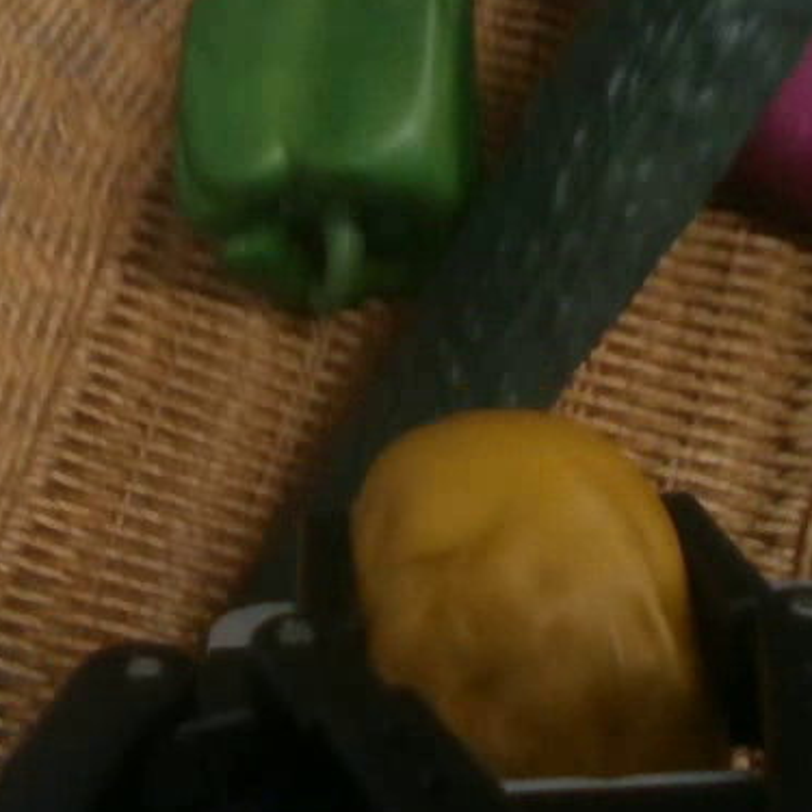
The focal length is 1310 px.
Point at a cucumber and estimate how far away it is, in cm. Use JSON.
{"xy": [702, 20], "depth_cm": 23.1}
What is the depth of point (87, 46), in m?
0.30
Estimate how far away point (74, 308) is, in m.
0.30
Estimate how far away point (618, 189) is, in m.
0.24
